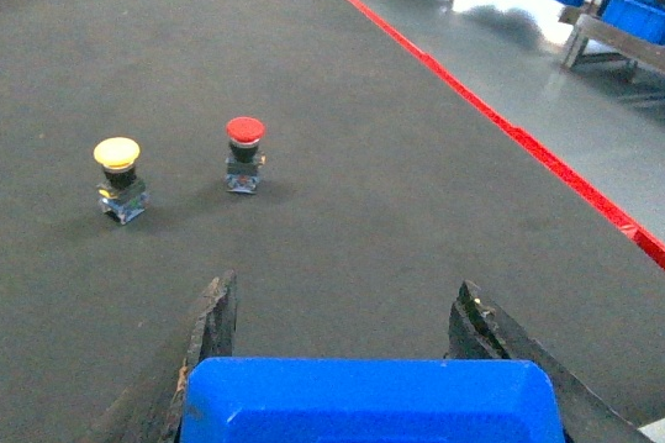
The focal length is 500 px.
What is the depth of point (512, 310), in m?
0.46
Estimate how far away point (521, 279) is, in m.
0.49
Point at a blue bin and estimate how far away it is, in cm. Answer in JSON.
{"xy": [259, 415], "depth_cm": 5.8}
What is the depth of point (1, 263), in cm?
43.7
